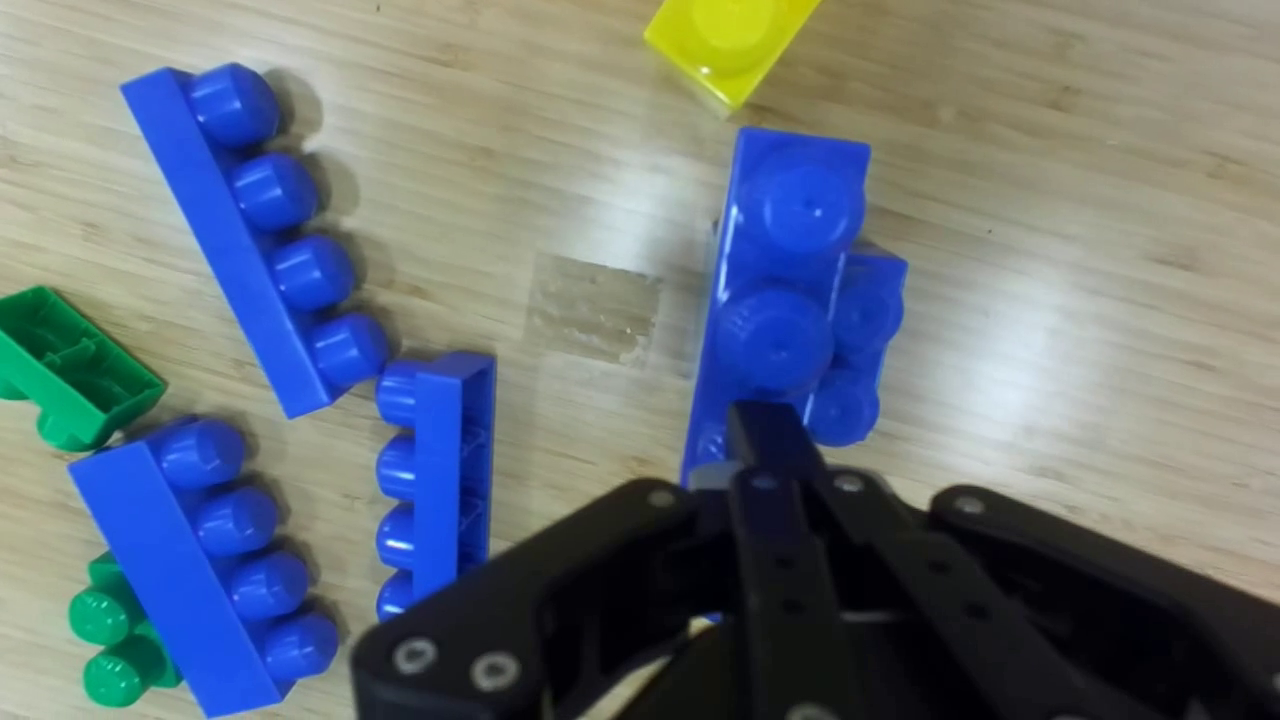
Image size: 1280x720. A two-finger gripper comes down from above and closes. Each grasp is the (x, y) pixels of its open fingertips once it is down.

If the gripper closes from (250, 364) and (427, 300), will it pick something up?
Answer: Yes

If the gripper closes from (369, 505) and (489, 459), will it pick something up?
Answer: No

